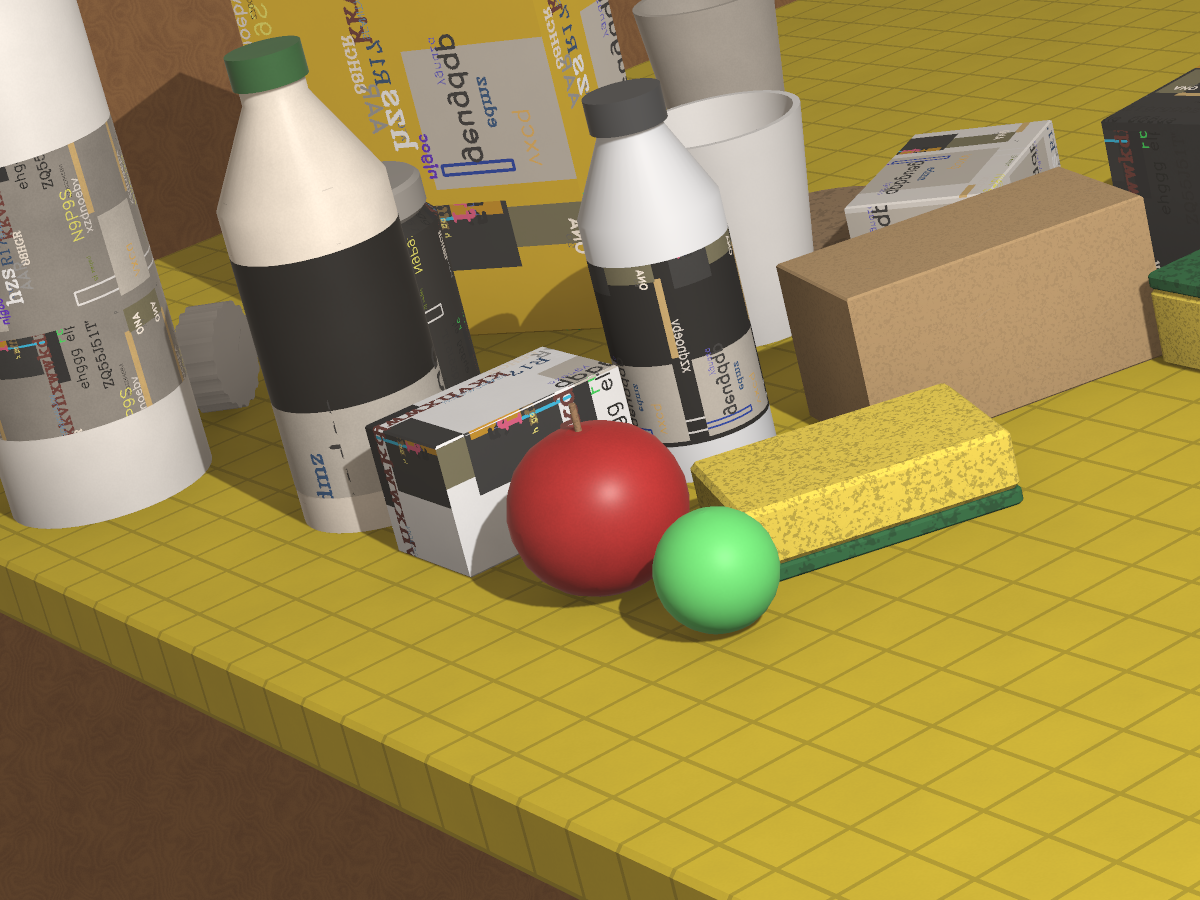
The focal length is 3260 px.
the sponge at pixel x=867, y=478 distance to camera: 1.12 metres.
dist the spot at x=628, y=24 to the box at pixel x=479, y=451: 0.77 metres.
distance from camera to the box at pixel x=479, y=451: 1.19 metres.
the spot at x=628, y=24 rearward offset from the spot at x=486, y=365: 0.49 metres.
